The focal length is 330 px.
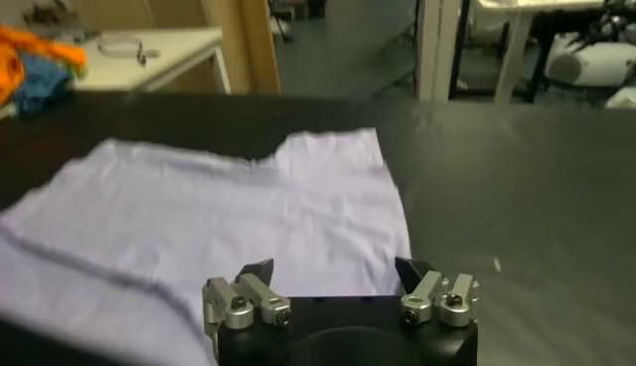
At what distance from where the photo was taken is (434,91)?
1.276 metres

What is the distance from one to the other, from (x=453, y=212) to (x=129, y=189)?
45.8 cm

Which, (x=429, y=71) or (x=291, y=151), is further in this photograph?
(x=429, y=71)

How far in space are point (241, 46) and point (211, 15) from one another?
1.382 feet

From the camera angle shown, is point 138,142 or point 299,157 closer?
point 299,157

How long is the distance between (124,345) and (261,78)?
7.893 ft

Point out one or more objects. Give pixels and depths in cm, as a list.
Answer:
- shirt [238, 200]: 44.6 cm

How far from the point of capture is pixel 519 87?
2259mm

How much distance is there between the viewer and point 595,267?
32.0 centimetres

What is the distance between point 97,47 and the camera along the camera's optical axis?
123.3cm

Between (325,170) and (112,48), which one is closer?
(325,170)

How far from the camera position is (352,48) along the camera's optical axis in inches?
137.53

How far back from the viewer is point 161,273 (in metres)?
0.354

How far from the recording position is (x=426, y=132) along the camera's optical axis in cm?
53.8

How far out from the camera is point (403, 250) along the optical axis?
350mm

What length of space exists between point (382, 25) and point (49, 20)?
11.214ft

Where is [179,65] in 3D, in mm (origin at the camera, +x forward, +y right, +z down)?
(1074, -464, -406)

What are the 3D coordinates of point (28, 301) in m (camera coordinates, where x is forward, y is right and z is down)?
(0.347, -0.312, 0.121)
